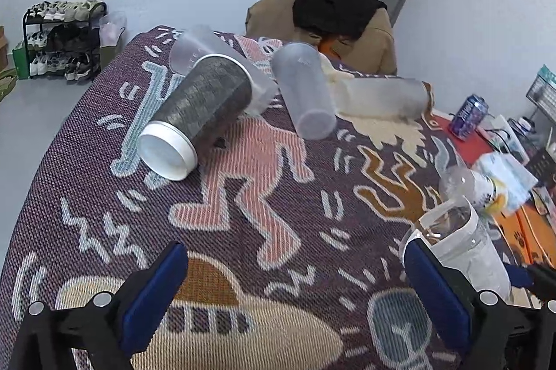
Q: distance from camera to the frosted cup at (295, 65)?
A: Around 0.39 meters.
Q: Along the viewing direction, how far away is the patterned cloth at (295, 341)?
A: Around 0.19 meters.
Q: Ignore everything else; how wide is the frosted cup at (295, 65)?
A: Around 0.07 meters.
